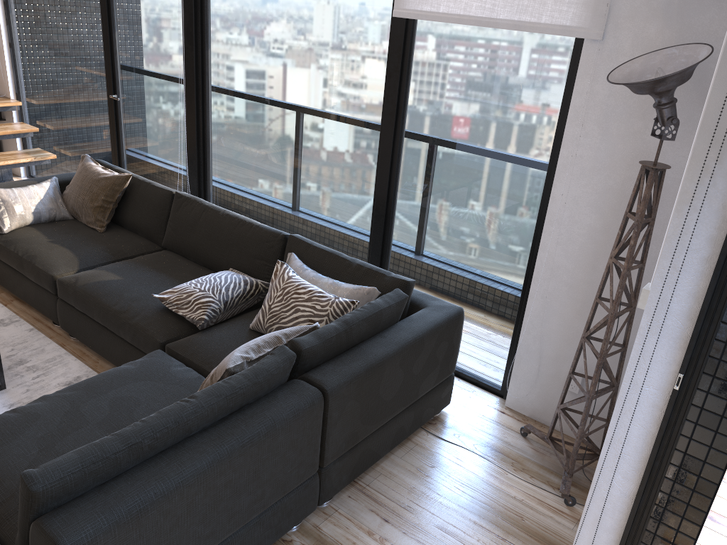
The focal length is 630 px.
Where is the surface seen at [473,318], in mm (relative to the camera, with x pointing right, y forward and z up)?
(583, 3348, -192)

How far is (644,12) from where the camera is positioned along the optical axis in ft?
7.81

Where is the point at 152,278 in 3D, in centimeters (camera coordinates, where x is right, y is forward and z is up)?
(-114, 341, 2)

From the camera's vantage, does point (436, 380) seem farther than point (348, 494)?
Yes

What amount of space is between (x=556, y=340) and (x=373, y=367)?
1.03 metres

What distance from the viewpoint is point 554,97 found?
2764 mm

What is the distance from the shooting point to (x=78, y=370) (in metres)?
3.22

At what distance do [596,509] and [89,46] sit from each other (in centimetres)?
479

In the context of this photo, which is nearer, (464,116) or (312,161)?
(464,116)

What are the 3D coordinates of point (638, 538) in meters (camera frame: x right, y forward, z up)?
(0.83, 1.89, -0.77)

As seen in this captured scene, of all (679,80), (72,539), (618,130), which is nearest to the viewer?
(72,539)

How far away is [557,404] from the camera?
284 cm

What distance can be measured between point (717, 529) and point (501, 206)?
1.68m

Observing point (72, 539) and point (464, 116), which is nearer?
point (72, 539)

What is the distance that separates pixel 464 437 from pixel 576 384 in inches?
24.2

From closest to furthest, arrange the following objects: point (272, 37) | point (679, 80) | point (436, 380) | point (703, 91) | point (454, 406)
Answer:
point (679, 80) → point (703, 91) → point (436, 380) → point (454, 406) → point (272, 37)

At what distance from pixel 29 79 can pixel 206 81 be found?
247cm

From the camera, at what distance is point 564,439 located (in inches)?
120

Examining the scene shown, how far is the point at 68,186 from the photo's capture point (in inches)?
162

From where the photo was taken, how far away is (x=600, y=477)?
192 cm

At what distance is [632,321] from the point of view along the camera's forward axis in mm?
2548

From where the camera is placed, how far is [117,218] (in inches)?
162

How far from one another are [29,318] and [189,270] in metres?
0.99
